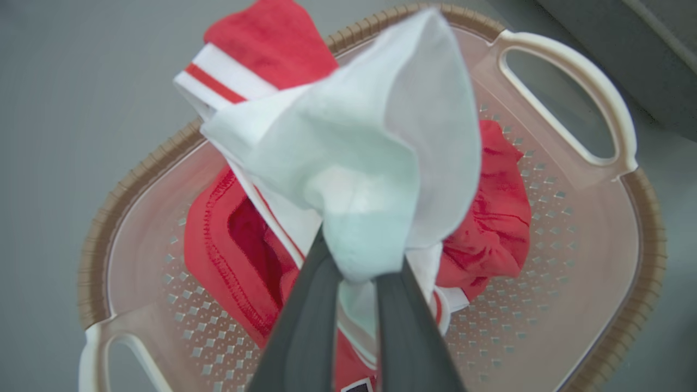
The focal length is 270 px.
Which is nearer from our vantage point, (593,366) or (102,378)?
(102,378)

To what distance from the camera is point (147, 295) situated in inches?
5.99

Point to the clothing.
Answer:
(359, 164)

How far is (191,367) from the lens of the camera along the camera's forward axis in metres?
0.155

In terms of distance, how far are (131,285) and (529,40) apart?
0.270m

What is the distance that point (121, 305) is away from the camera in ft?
0.449

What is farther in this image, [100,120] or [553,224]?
[100,120]

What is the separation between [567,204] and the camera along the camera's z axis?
0.194 metres

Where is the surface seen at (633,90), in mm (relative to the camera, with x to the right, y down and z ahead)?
(324, -112, 286)

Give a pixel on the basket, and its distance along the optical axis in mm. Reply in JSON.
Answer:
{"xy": [572, 228], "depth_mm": 194}

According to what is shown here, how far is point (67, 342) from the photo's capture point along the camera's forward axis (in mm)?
269

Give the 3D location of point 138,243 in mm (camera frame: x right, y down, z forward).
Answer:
(-120, 32, 149)

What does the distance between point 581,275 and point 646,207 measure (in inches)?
2.35

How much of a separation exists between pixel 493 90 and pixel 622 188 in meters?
0.102

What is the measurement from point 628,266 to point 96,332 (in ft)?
0.957

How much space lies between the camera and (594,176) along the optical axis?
16.9 centimetres

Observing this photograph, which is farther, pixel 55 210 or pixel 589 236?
pixel 55 210

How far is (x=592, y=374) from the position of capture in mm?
132

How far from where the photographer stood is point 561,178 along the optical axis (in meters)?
0.191
